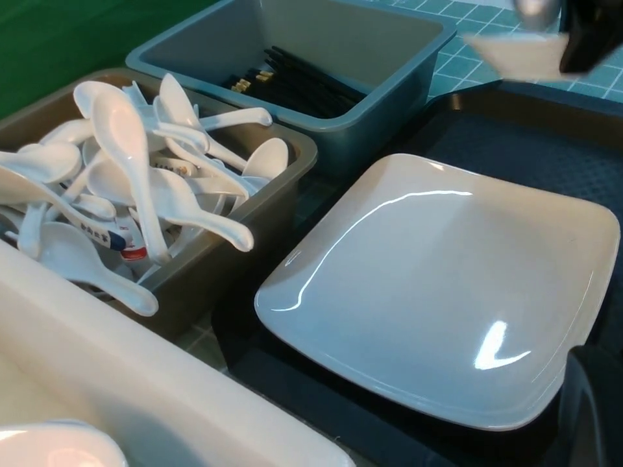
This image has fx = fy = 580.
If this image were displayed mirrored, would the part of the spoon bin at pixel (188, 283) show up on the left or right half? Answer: right
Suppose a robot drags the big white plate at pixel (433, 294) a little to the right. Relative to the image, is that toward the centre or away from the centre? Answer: away from the centre
